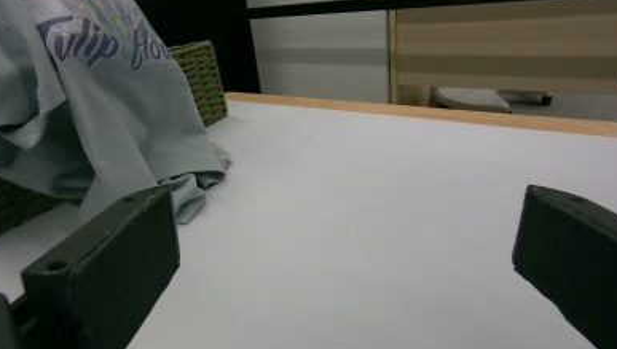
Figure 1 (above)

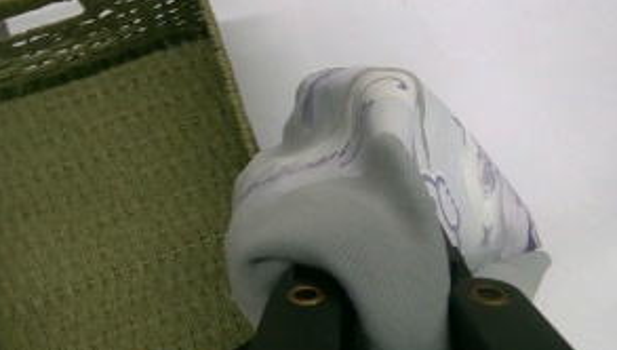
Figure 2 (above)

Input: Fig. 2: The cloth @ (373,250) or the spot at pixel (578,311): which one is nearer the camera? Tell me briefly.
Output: Pretty sure it's the cloth @ (373,250).
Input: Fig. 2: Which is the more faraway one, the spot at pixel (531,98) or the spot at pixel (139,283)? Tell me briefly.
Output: Farther: the spot at pixel (531,98)
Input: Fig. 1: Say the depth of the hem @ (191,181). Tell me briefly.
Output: Approximately 35.3 cm.
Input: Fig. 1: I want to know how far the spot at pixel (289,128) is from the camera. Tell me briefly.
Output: I'd say 49.7 cm.
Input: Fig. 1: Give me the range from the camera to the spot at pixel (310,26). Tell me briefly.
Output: Approximately 162.7 cm.
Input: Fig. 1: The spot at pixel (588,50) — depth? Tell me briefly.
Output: Roughly 117.9 cm.
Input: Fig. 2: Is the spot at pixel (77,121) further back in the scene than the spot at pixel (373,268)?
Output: Yes
